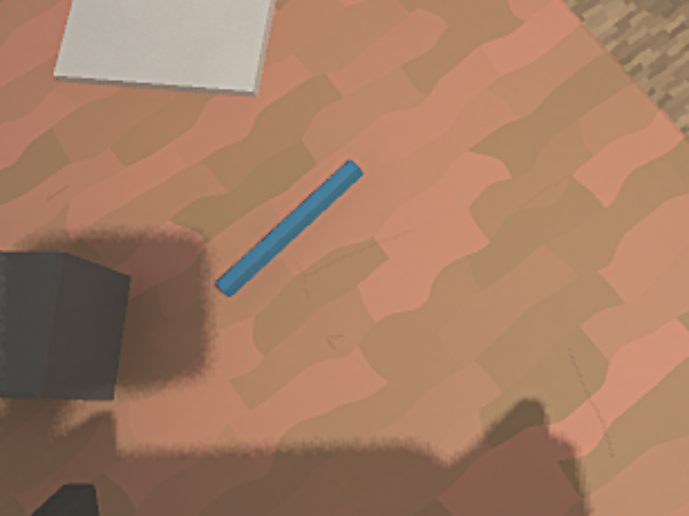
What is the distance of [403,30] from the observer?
0.227m

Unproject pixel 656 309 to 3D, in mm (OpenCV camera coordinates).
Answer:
(88, 15, 192)

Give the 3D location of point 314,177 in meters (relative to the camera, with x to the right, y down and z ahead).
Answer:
(-0.008, -0.025, 0.223)

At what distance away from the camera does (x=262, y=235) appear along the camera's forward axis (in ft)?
0.730

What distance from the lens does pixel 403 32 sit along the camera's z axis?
227 mm

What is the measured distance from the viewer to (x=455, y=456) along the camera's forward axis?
19.7 centimetres

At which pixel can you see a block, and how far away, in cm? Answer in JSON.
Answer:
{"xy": [14, 327], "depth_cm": 19.2}

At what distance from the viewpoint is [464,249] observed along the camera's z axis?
20.8 cm

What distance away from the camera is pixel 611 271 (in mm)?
197

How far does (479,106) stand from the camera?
21.6 cm

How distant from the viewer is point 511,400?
19.6cm
